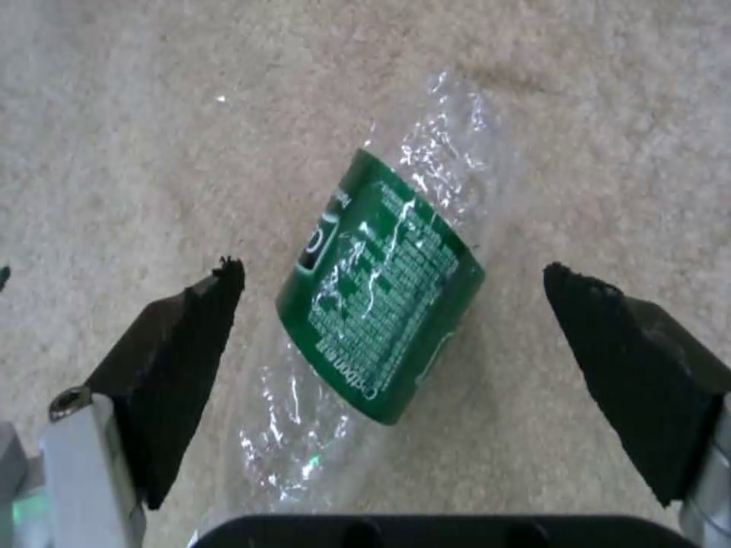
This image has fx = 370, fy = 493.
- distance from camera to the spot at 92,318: 21 centimeters
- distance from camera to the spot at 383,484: 18 centimeters
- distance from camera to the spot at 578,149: 18 centimeters
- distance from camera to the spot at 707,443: 7 centimeters
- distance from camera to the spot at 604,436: 17 centimeters
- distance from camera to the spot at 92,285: 21 centimeters
